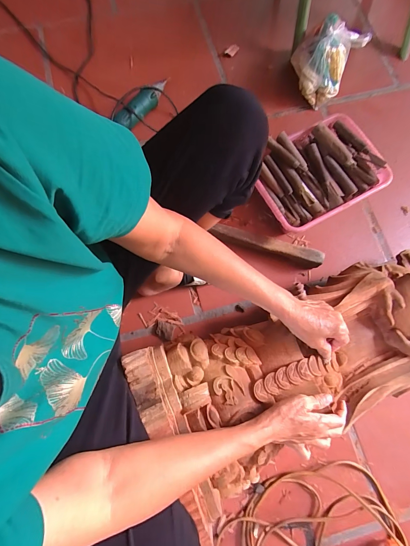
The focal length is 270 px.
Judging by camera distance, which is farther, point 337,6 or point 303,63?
point 337,6

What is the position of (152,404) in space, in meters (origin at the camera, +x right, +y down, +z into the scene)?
(-0.082, 0.205, 0.425)

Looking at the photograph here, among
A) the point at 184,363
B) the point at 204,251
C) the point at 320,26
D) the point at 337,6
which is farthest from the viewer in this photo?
the point at 337,6

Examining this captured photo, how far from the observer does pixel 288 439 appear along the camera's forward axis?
15.81 inches

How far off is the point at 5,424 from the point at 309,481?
63.1 cm

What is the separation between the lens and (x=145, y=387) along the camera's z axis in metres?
0.438

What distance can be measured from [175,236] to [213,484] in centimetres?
37.8

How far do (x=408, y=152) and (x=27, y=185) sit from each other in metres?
1.026

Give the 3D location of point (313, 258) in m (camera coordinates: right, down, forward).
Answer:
(0.262, -0.036, 0.662)

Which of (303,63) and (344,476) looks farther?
(303,63)

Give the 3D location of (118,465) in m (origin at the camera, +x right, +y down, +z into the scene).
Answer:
(-0.097, 0.216, 0.307)

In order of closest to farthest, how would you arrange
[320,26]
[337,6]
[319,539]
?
1. [319,539]
2. [320,26]
3. [337,6]

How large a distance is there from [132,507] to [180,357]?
8.16 inches

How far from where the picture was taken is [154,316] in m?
0.669

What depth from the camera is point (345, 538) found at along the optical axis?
570 mm

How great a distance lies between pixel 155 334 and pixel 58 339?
0.382m

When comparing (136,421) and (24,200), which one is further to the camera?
(136,421)

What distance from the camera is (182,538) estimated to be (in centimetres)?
30.9

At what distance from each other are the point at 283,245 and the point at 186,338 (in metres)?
0.333

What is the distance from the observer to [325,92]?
79.9cm

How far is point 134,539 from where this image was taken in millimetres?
292

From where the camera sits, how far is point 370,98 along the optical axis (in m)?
0.849

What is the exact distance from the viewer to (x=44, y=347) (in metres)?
0.276
